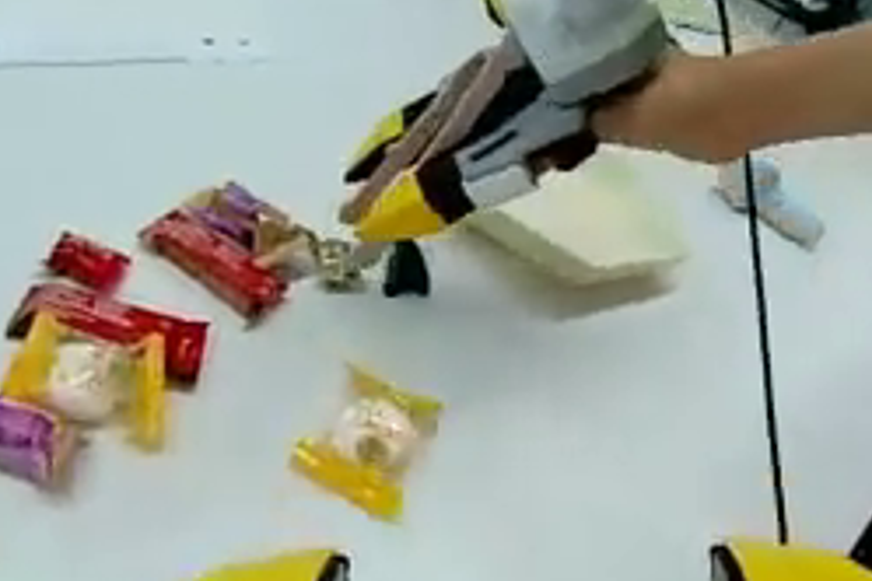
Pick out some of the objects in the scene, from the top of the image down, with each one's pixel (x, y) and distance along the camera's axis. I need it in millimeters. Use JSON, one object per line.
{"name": "purple wrapped candy", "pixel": [232, 211], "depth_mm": 394}
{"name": "red wrapped candy", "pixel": [187, 243], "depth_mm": 362}
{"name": "red wrapped candy", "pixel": [82, 260], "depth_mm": 320}
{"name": "red wrapped candy", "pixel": [78, 309], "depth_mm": 293}
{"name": "yellow wrapped candy", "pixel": [64, 372], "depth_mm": 260}
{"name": "yellow wrapped candy", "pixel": [379, 432], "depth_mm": 310}

